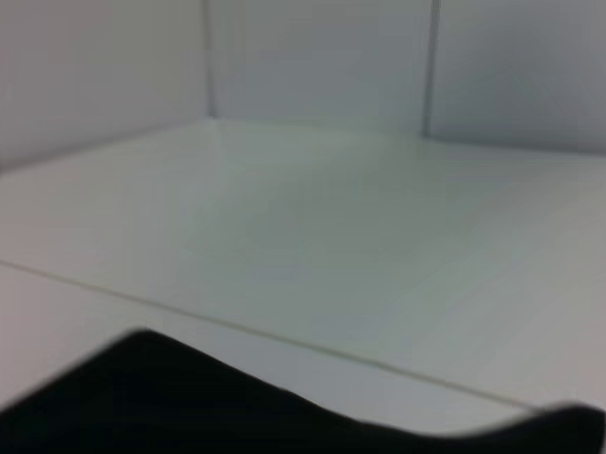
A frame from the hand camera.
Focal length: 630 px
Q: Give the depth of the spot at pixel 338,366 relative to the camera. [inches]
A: ~14.8 in
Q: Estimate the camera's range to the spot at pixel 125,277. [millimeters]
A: ~508 mm
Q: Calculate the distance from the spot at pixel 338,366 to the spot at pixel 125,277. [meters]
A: ~0.215 m
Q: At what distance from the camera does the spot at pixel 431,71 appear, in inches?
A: ~34.9 in
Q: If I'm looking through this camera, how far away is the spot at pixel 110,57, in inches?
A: ~37.2 in
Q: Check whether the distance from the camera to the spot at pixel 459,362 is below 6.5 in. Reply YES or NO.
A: NO
